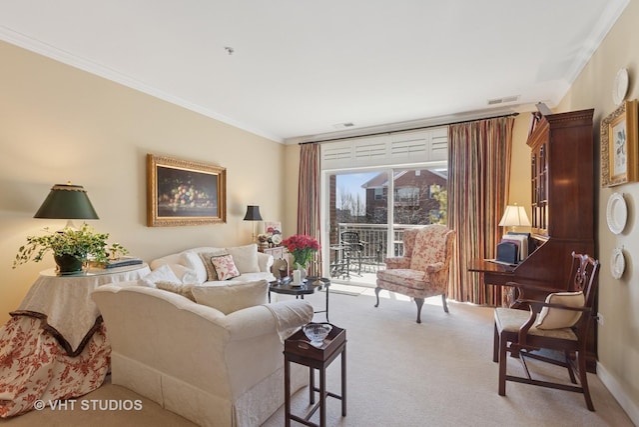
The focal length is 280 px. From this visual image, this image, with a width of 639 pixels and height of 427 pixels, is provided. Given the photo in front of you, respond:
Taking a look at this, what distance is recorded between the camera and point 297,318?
187 centimetres

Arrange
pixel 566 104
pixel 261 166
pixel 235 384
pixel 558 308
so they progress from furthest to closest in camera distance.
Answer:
pixel 261 166 > pixel 566 104 > pixel 558 308 > pixel 235 384

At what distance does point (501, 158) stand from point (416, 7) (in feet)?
9.03

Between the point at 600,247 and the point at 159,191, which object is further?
the point at 159,191

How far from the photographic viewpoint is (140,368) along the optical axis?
203cm

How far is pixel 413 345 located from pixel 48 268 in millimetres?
3594

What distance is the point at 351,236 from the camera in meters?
5.50

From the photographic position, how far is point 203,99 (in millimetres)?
3783

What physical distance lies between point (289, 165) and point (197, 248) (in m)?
2.64

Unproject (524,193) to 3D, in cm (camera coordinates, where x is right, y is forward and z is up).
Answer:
(284, 394, 28)

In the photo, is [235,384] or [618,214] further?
[618,214]

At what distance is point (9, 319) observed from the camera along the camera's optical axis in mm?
2428

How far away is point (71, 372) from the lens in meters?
2.17

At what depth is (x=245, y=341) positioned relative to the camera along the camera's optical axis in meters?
1.65

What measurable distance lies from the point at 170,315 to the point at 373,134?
423 centimetres

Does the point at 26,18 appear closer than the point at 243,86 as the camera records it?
Yes

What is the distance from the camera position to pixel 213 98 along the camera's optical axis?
12.3 feet

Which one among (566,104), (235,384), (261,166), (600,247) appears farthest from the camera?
(261,166)

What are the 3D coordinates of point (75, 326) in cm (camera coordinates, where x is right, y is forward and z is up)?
(-195, 227, -90)

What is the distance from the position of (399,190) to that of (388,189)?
0.62ft

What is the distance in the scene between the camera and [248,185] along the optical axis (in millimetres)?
4910

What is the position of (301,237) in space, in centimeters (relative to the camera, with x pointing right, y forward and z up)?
(-21, 321, -27)

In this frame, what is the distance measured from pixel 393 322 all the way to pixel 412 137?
290cm
